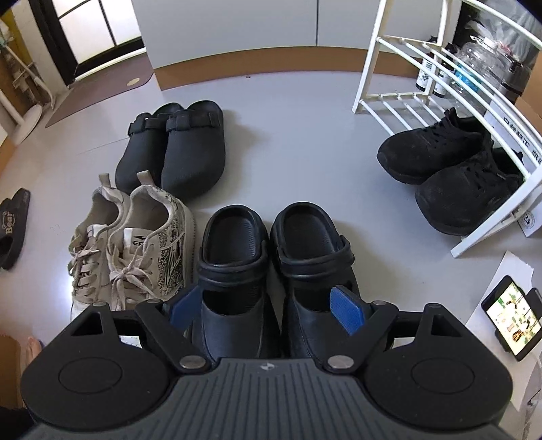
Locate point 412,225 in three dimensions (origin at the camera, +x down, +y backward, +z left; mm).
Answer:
(-7, -398, -257)

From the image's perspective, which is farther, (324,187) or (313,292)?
(324,187)

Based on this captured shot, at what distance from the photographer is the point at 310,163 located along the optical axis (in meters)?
0.47

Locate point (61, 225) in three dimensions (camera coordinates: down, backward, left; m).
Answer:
(-0.008, -0.451, 0.495)

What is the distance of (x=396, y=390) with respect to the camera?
0.147 ft

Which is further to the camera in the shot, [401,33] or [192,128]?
[401,33]

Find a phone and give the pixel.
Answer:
[512,315]

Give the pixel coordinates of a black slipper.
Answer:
(14, 227)

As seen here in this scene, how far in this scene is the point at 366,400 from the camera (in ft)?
0.14

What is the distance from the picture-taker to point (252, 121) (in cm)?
55.0

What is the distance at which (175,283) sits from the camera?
32.3cm

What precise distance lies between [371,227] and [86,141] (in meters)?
0.81

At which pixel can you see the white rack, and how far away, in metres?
(403, 64), 0.620 metres

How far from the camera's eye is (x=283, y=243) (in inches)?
12.78

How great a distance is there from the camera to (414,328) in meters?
0.07

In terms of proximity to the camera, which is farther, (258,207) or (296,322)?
(258,207)

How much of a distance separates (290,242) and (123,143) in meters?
0.54

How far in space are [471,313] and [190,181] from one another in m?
0.54

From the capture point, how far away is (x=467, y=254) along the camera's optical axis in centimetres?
36.1

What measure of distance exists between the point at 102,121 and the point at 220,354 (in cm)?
80.3
